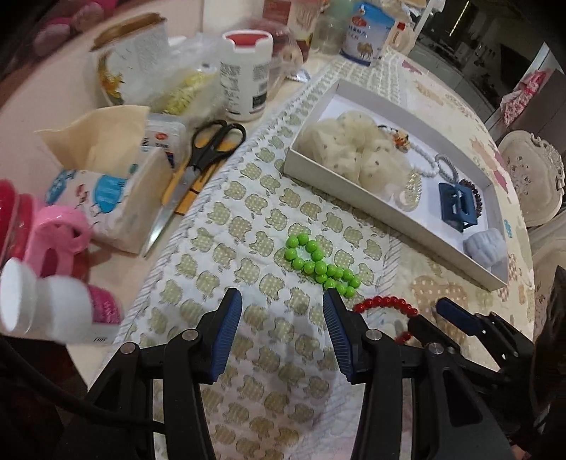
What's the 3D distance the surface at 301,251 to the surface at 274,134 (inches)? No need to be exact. ~5 inches
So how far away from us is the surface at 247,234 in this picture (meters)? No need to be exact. ~0.18 meters
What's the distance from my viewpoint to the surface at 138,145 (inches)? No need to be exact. ~5 inches
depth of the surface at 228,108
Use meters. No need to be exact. ~0.21 meters
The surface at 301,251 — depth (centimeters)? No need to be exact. ~18 centimeters
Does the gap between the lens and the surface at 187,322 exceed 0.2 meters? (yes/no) no
